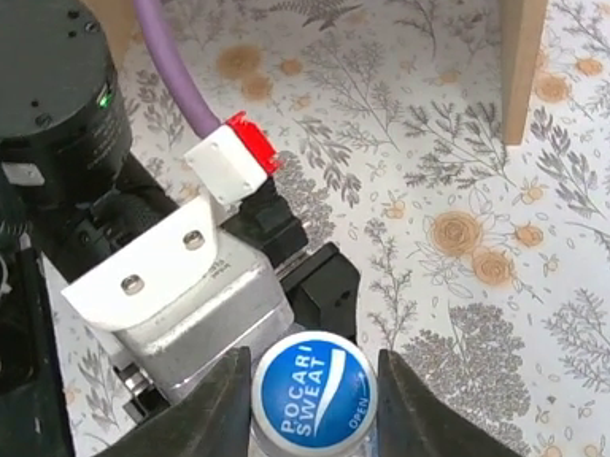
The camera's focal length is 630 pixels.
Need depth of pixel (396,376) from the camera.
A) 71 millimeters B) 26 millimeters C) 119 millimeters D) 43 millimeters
C) 119 millimeters
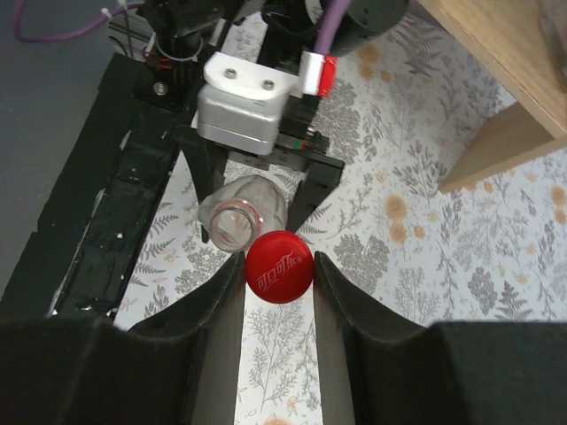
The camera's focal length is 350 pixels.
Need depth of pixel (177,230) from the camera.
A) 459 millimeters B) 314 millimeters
A) 459 millimeters
